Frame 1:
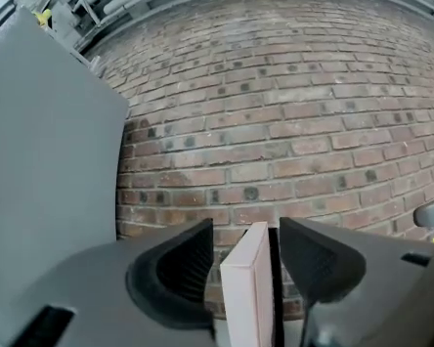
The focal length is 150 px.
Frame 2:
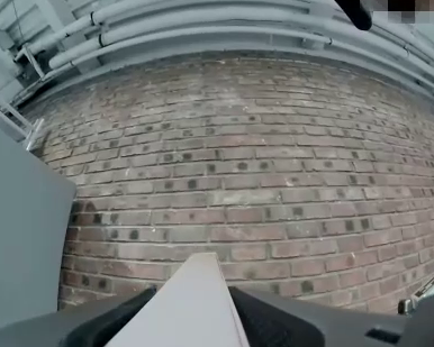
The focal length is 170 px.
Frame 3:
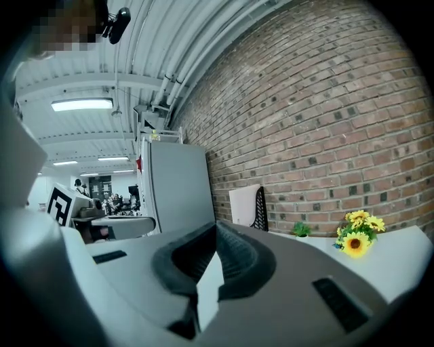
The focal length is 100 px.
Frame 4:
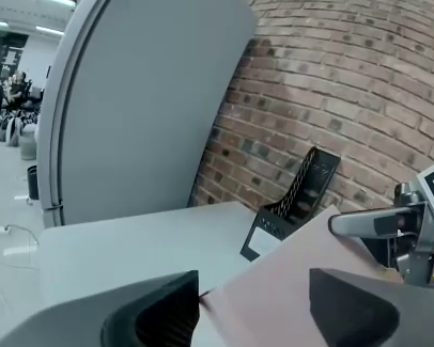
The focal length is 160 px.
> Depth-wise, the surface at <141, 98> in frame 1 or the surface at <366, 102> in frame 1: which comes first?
The surface at <366, 102> in frame 1
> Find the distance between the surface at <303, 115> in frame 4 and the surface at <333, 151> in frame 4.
6.3 inches
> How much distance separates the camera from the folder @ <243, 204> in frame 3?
20.3 inches
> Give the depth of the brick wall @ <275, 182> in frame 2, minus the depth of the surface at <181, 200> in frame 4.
-4.8 inches
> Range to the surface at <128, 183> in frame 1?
20.9 inches
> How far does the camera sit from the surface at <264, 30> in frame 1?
17.4 inches
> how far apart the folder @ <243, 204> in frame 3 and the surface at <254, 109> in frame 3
24.2 inches
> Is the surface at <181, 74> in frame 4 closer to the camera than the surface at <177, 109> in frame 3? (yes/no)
Yes
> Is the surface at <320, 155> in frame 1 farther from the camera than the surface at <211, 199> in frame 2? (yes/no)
No
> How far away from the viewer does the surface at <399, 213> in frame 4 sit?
4.1 inches
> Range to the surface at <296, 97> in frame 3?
15.6 inches
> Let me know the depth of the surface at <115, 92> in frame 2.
35.4 inches
